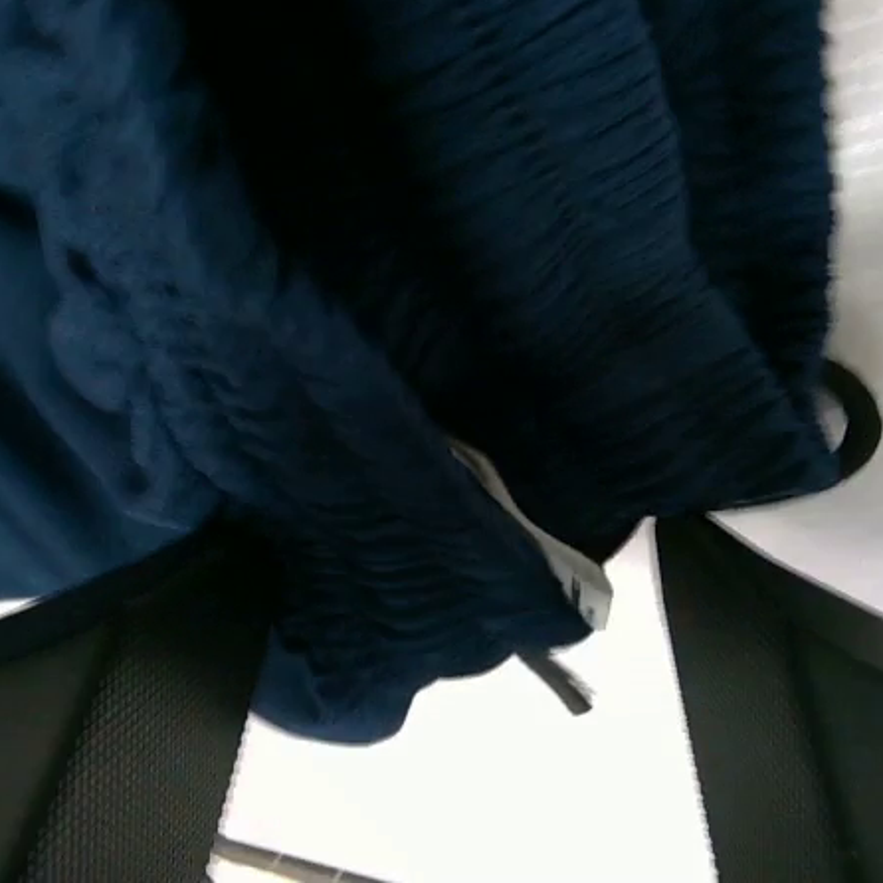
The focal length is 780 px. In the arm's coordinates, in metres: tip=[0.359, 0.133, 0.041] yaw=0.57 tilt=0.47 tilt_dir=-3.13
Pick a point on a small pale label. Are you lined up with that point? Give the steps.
Small pale label: at (577, 583)
Going straight down, the gripper lands at: (470, 505)
Offset right in the picture ≈ 0.026 m
Offset up in the picture ≈ 0.001 m
Picture right, in the arm's axes = (cos(yaw), sin(yaw)) = (cos(0.57), sin(0.57)) = (0.842, 0.540)
Picture up, in the arm's axes = (-sin(yaw), cos(yaw)) = (-0.540, 0.842)
Move = offset right · picture right + offset up · picture up = 0.026 · (0.842, 0.540) + 0.001 · (-0.540, 0.842) = (0.021, 0.015) m
Target = tip + move = (0.359, 0.133) + (0.021, 0.015) = (0.380, 0.148) m
Distance to move = √(0.021² + 0.015²) = 0.026 m
Lined up (within 0.02 m)? 0.026 ≥ 0.02, so no
